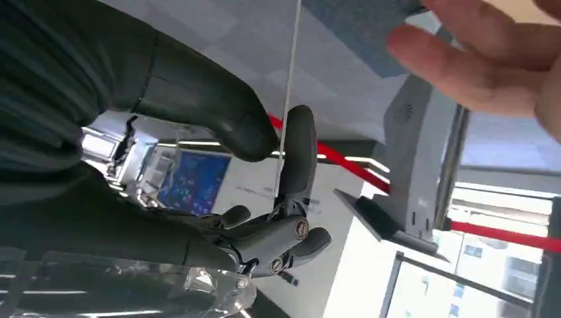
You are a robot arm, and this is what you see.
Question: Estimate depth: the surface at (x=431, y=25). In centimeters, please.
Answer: 134 cm

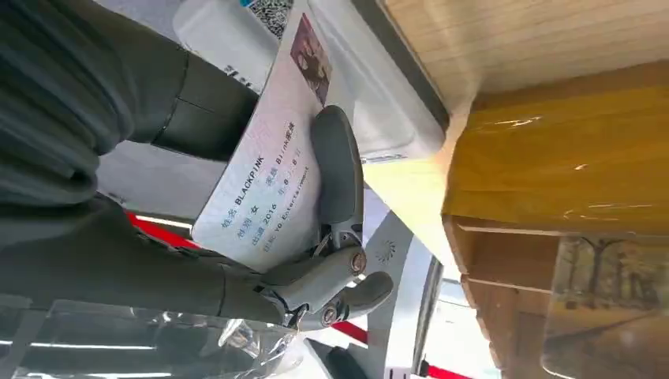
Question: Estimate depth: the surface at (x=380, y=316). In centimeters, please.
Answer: 118 cm

